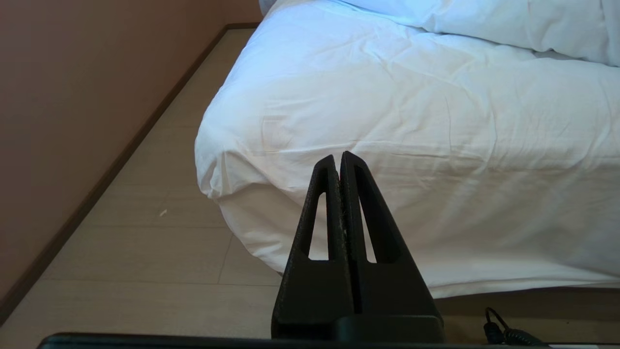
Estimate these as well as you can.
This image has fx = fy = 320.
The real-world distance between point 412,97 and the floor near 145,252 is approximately 92.2cm.
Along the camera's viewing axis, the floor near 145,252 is 98.3cm out.
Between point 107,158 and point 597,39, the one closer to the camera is point 597,39.
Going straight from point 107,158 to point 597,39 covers 143.7cm.
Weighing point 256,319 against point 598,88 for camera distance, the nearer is point 598,88.
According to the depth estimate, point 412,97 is 43.4cm from the camera.
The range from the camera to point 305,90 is 47.5cm.
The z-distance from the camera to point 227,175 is 44.7cm.
